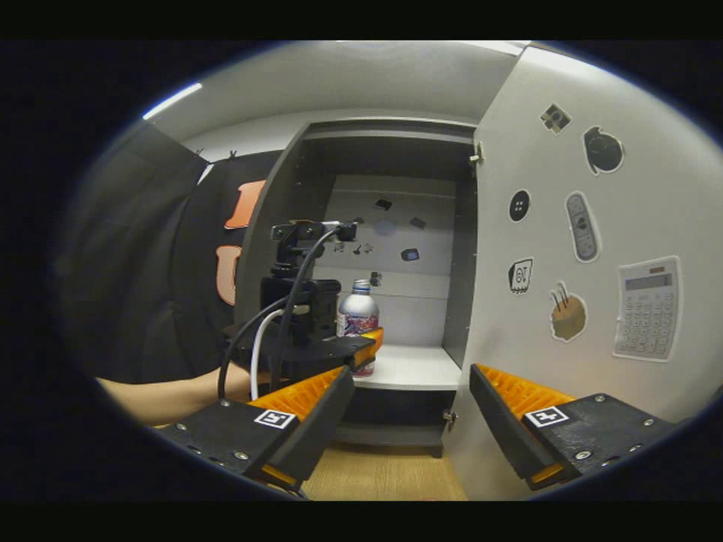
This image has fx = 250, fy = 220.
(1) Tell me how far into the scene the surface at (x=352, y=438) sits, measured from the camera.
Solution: approximately 41.2 cm
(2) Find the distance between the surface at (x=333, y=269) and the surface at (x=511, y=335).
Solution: approximately 57.8 cm
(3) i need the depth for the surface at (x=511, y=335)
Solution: approximately 19.6 cm
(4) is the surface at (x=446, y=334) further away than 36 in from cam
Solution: no
